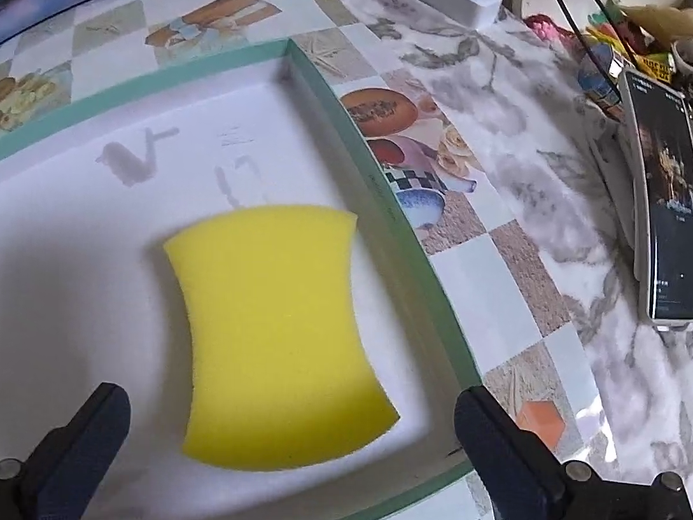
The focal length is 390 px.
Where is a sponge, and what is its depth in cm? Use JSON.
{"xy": [282, 339], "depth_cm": 13.4}
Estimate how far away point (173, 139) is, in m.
0.207
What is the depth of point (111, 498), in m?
0.140
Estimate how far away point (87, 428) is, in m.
0.080
